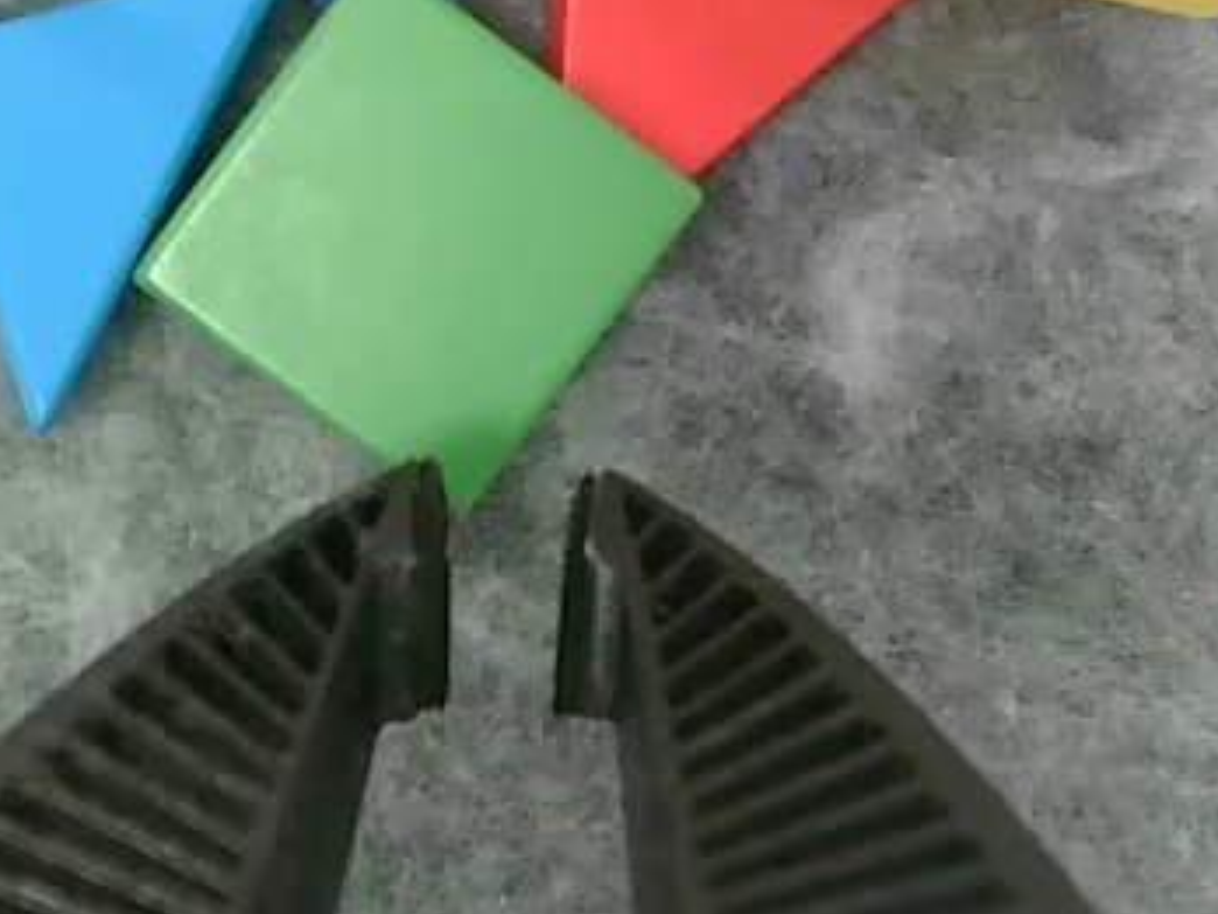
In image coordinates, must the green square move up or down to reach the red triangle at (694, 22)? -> up
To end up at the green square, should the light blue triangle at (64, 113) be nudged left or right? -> right
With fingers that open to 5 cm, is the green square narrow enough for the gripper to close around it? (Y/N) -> Y
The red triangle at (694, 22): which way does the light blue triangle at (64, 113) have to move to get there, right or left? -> right
